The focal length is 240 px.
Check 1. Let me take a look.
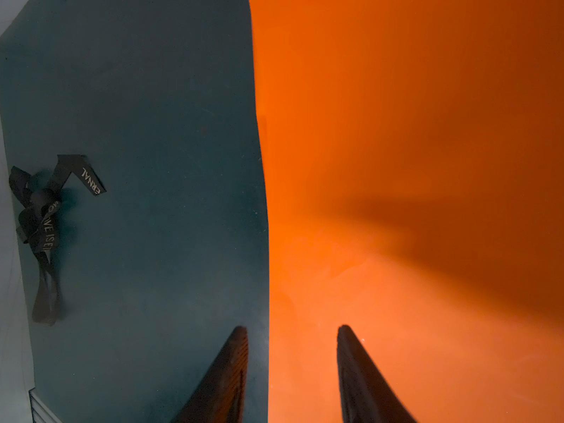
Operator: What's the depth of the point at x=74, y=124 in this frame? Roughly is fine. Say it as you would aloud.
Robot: fourteen inches
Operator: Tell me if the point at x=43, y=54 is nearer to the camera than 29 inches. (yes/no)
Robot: yes
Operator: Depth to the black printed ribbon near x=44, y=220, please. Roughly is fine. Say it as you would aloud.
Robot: sixteen inches
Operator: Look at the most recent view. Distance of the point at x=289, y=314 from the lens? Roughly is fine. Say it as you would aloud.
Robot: seven inches
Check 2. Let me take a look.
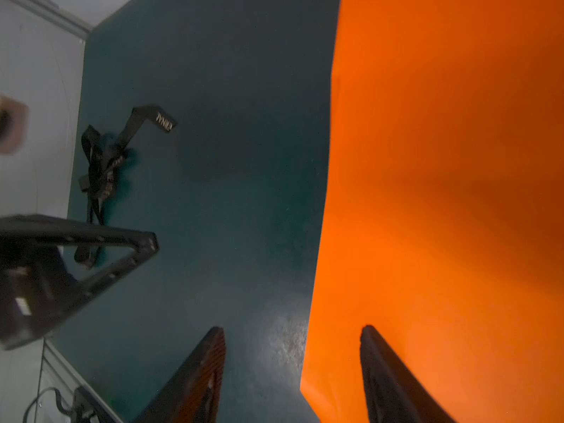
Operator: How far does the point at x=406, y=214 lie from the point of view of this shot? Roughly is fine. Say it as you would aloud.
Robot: six inches
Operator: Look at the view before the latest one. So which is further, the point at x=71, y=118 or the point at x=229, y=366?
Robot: the point at x=71, y=118
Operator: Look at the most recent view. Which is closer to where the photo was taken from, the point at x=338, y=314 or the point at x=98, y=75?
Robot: the point at x=338, y=314
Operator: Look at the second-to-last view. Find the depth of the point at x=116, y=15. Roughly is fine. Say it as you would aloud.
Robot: eleven inches
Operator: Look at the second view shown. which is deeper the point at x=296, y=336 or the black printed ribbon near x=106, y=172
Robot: the black printed ribbon near x=106, y=172
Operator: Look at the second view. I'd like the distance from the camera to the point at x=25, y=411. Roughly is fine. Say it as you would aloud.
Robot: twenty-four inches
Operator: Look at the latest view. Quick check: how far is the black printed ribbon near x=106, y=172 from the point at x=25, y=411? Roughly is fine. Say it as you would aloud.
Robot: twenty-four inches
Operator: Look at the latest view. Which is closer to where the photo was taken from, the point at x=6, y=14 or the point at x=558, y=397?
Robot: the point at x=558, y=397
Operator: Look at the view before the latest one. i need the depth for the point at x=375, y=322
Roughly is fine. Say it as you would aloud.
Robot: five inches
